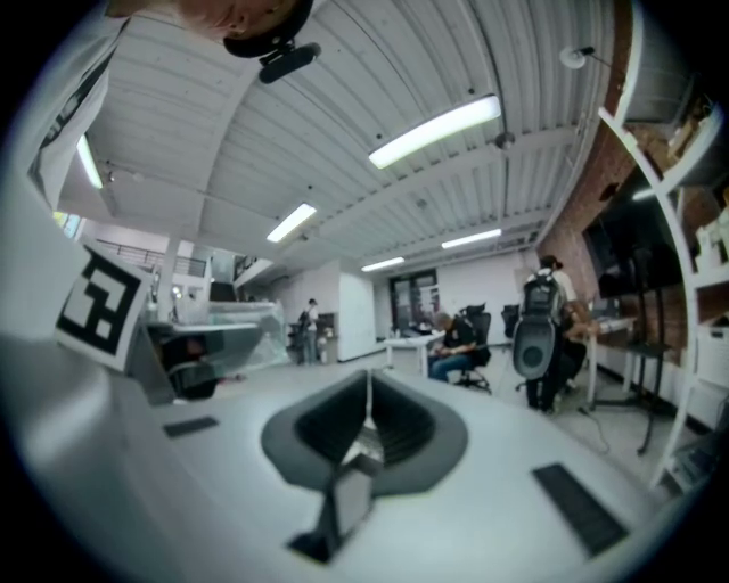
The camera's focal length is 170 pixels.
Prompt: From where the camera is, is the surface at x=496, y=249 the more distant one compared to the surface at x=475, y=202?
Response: Yes

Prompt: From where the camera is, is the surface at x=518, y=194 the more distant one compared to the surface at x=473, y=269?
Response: No

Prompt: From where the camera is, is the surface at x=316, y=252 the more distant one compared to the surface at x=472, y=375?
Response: Yes

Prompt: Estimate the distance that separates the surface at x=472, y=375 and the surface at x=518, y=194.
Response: Approx. 3.13 m

